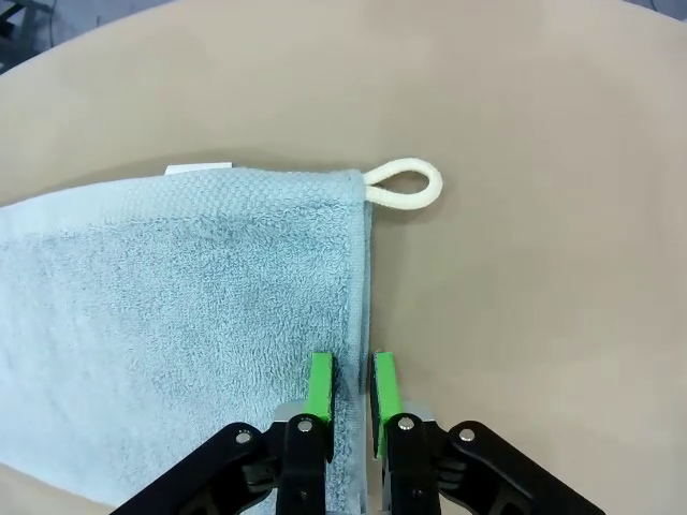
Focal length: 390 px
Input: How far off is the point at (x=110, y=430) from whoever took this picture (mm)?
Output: The depth is 174 mm.
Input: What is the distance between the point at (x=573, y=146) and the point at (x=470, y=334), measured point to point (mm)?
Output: Best guess: 92 mm.
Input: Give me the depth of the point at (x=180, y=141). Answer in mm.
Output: Roughly 152 mm from the viewpoint.
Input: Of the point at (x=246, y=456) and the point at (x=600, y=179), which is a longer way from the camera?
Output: That would be the point at (x=600, y=179).
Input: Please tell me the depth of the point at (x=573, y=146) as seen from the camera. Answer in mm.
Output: Depth: 139 mm.
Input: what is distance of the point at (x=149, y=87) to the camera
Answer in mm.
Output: It's about 150 mm away.
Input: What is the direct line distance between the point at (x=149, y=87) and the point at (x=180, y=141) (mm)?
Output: Around 34 mm.
